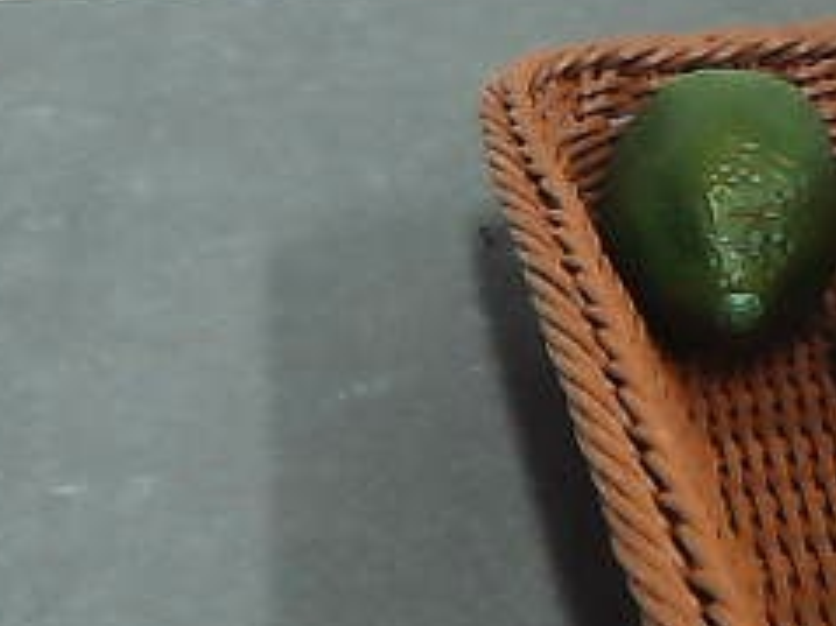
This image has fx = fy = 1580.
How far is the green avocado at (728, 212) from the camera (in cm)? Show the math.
Actual span ~ 6.7 cm
Edge pixels: (673, 81), (780, 336)
Span in the image = sqrt((780 - 673)**2 + (336 - 81)**2) = 277 px
Distance from the camera = focal length * actual span / span in the image = 1580 * 6.7 / 277 = 38.2 cm
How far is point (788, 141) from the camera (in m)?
0.361
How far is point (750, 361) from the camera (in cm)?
37.4
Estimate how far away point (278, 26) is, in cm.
65.3
